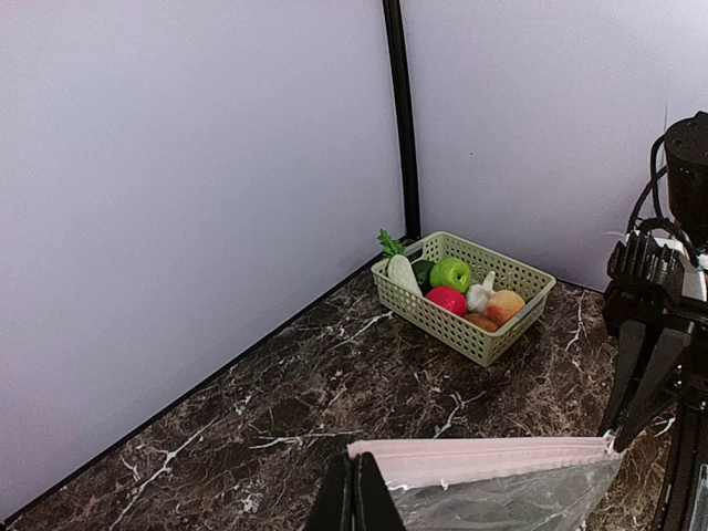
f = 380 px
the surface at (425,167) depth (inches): 37
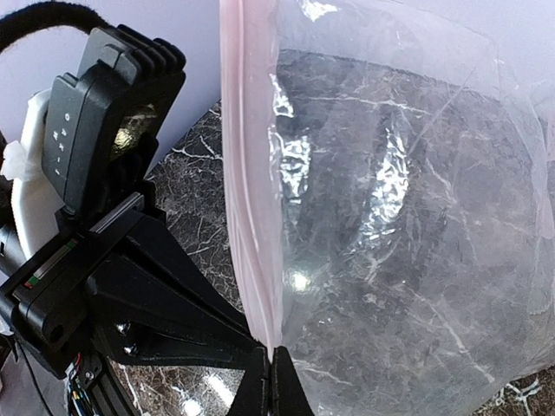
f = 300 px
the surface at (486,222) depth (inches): 12
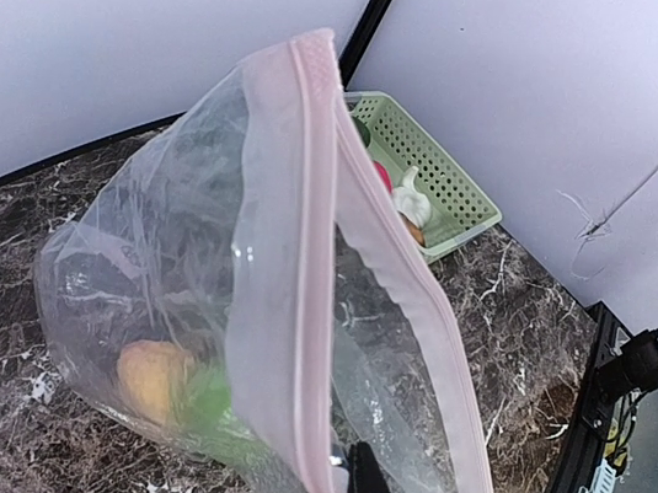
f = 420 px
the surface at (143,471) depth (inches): 12
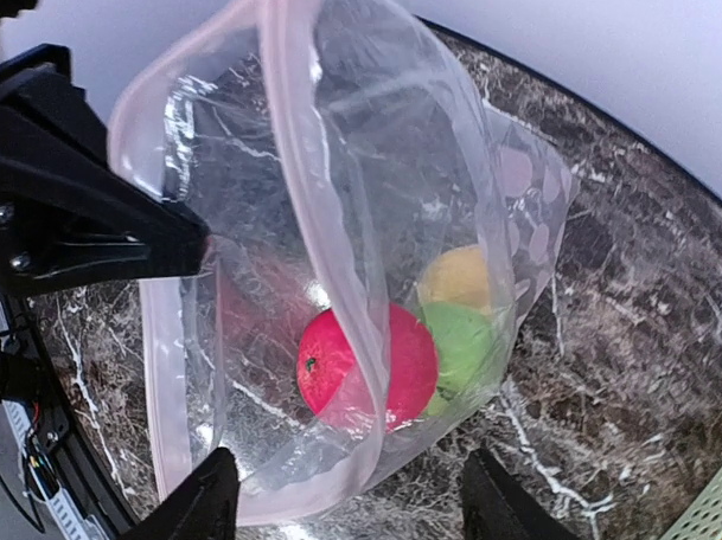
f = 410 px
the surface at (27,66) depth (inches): 4
